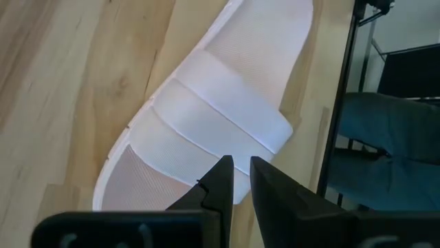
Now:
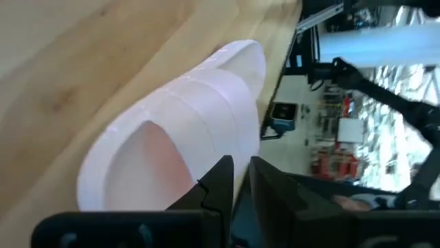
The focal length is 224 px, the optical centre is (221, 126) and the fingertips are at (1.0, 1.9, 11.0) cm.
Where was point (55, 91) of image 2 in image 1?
[113, 80]
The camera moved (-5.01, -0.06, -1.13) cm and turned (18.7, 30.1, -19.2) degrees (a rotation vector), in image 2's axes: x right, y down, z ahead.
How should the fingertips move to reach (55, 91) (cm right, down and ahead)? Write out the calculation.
Same point in image 1: (113, 80)
Lens distortion: small
Corrected for the turn = (113, 80) rotated by (-18.7, -30.1, 19.2) degrees = (-66, 75)
Parallax in x = -66 - 55 = -121 px
Pixels from centre = -66 - 221 = -287 px
Depth = (focal length * move right - pixels from centre * move ahead) / parallax = (224 * (-5.01) - (-287) * (-1.13)) / (-121) = (-1122.24 - 324.31) / (-121) = -1446.55 / (-121) = 12.0 cm
Right of the camera ~ -9.1 cm
Down from the camera ~ -1.9 cm
Offset = (right, down, depth) - fingertips = (-9.1, -1.9, 12.0) - (1.0, 1.9, 11.0) = (-10.1, -3.8, 1.0) cm
If I closed now, would that point be between the fingertips? no
